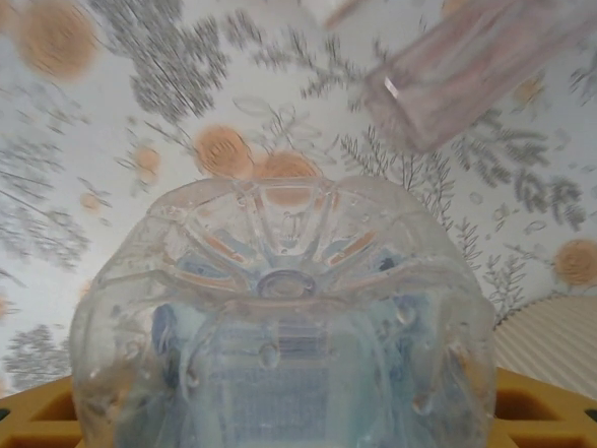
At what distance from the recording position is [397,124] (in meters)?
0.22

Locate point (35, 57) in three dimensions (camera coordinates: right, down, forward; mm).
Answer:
(-143, -90, 212)

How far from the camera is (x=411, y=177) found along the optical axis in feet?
0.74

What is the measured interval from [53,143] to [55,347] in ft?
0.41

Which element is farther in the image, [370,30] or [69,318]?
[69,318]

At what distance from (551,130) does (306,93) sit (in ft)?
0.45

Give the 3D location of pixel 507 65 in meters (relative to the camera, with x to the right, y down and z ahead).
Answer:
(0.111, -0.085, 0.212)

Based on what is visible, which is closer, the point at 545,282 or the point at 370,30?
the point at 370,30

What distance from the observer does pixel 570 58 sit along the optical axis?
0.21 metres

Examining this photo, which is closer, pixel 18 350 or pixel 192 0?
pixel 192 0

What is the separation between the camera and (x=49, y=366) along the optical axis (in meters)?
0.25

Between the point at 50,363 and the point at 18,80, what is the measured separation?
169 millimetres

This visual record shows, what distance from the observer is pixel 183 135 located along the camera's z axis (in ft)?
0.72

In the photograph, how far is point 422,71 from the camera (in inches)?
8.39

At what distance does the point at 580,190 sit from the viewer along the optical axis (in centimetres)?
22.6

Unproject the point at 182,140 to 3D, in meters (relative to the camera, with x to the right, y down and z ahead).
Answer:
(-0.065, -0.046, 0.220)

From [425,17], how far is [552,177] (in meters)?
0.11

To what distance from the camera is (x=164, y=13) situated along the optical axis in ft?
0.68

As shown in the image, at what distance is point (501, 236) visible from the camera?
0.23 metres

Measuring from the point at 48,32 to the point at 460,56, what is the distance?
22.1cm

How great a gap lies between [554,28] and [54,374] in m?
0.35
